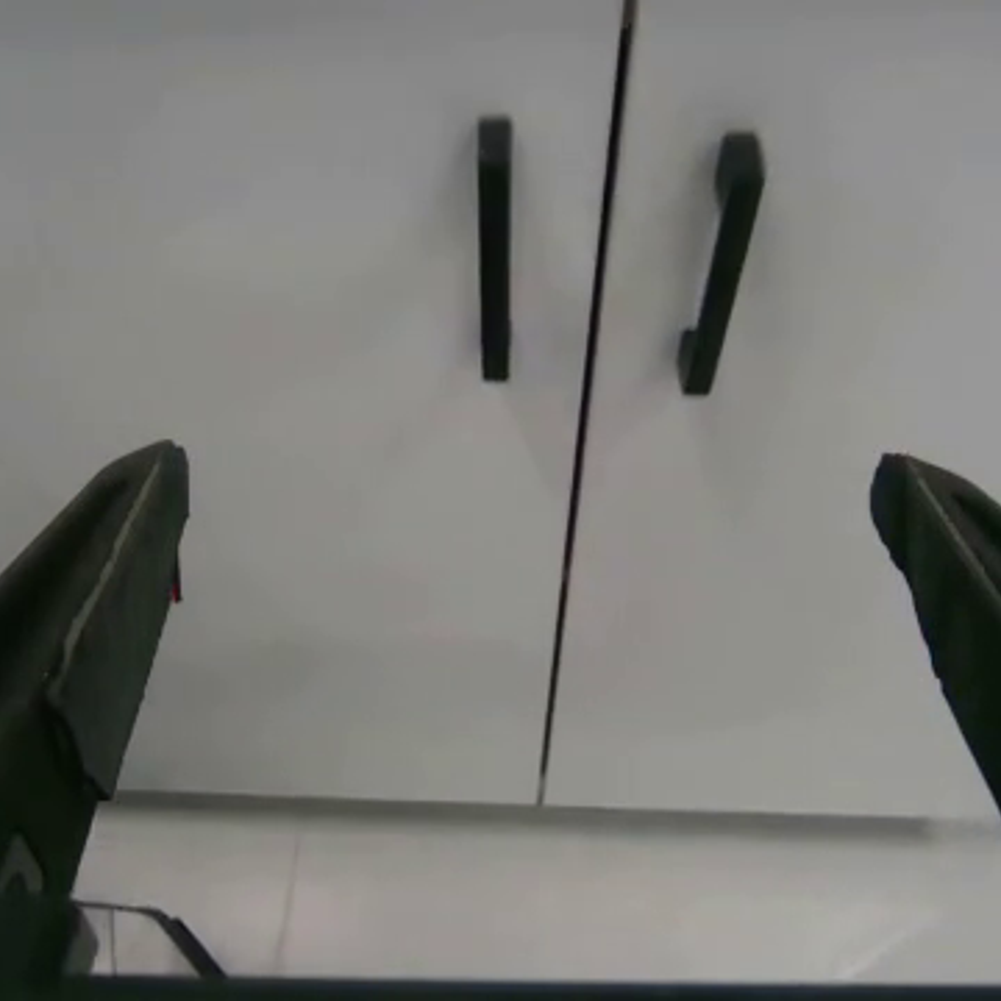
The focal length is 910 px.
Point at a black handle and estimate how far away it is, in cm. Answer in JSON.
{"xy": [741, 154], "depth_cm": 30.1}
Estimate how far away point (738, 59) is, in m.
0.28
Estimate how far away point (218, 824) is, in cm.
75.4
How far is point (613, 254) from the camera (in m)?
0.34
